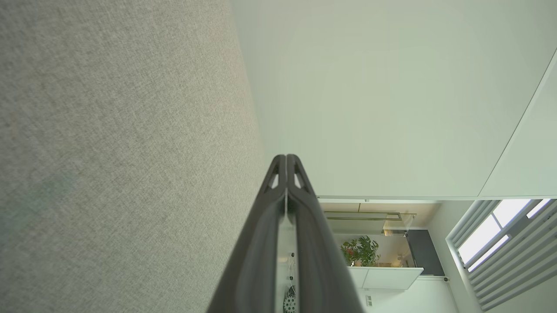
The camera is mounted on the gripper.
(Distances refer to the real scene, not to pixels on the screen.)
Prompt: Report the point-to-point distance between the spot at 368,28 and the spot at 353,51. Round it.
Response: about 6cm

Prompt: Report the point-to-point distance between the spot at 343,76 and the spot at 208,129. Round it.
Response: about 51cm

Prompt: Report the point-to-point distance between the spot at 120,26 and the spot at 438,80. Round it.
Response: about 73cm

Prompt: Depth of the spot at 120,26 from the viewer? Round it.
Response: about 13cm

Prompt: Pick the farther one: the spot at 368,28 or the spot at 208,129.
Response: the spot at 368,28

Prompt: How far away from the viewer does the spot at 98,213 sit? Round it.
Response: about 12cm

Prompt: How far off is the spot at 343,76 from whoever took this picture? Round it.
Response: about 62cm

